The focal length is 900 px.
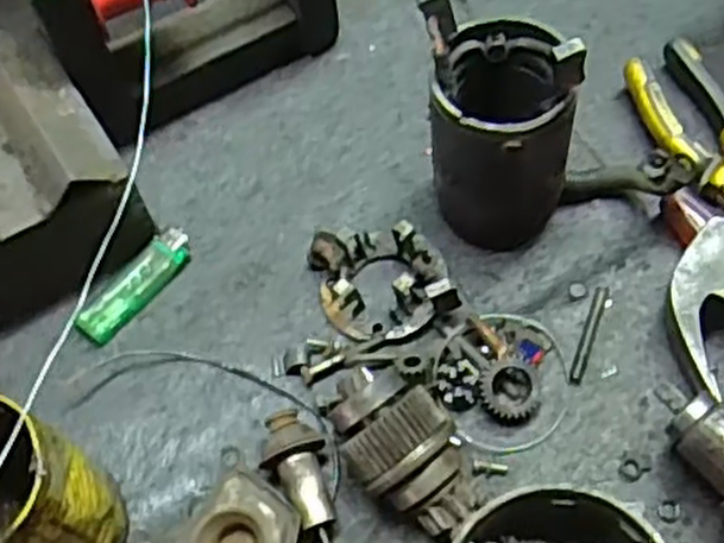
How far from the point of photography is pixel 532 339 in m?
0.500

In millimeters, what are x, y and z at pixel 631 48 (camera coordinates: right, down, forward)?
(183, -151, 603)

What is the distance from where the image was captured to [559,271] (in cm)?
51.9

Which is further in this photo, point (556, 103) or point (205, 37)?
point (205, 37)

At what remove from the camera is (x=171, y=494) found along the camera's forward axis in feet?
1.564

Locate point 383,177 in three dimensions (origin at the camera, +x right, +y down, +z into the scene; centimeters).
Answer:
(1.4, -5.8, 56.3)

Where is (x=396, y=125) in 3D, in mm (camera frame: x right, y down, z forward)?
(23, -94, 582)

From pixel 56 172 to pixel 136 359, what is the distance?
112 millimetres

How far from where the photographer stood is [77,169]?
0.474 m

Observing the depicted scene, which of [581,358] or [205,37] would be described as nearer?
[581,358]

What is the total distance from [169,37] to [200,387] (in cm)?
21.5

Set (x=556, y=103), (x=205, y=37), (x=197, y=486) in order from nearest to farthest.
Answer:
(x=556, y=103) → (x=197, y=486) → (x=205, y=37)

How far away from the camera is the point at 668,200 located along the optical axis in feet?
1.699

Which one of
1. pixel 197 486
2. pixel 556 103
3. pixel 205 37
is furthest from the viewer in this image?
pixel 205 37

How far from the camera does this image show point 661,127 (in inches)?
21.32

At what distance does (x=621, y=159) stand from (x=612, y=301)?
100 mm

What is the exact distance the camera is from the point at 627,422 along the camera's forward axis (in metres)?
0.474

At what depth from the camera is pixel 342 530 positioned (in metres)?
0.461

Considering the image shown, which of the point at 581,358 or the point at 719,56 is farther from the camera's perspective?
the point at 719,56

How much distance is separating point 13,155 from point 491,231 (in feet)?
0.859

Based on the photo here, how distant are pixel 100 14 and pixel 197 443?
0.231 m

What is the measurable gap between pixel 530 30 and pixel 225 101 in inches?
8.63

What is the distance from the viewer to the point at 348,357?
0.495 metres
